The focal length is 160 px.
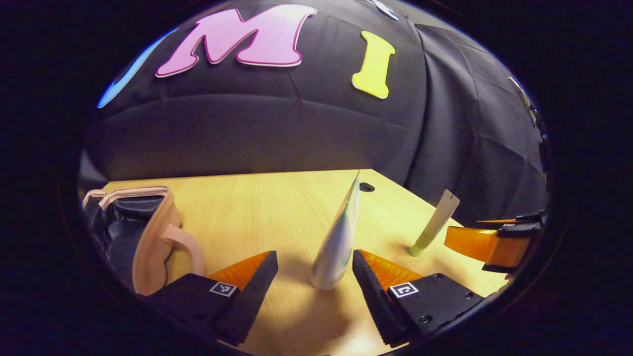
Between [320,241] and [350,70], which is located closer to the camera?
[320,241]

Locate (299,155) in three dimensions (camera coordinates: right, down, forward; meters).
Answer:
(-0.045, -0.078, 0.437)

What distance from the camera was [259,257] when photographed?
11.9 centimetres

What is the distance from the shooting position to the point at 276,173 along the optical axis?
44.7 cm

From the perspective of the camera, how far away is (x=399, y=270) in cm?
8.9

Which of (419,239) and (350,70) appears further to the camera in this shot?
(350,70)

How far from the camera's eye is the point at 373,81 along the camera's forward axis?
0.374 m

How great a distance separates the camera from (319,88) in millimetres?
338

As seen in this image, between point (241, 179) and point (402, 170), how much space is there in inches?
26.34

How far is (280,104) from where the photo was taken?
32.7 centimetres

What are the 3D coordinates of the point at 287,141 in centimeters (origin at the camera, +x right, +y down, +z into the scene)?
(-7.4, -11.4, 39.5)

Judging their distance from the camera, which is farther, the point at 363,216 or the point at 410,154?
the point at 410,154

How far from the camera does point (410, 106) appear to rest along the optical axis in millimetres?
480

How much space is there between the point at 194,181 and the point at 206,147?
0.113 metres

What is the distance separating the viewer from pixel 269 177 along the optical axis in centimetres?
42.1

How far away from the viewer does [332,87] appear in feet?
1.146

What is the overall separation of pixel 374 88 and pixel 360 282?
53.0 centimetres

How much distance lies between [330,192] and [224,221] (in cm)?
24.8

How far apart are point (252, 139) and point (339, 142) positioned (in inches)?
9.71

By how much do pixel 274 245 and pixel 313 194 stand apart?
18.1cm

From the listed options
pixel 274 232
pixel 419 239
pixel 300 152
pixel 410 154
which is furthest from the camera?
pixel 410 154

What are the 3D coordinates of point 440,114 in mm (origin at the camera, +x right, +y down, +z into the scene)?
(549, -329, 480)

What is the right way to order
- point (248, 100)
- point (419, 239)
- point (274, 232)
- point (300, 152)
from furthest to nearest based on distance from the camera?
point (300, 152) > point (248, 100) > point (274, 232) > point (419, 239)
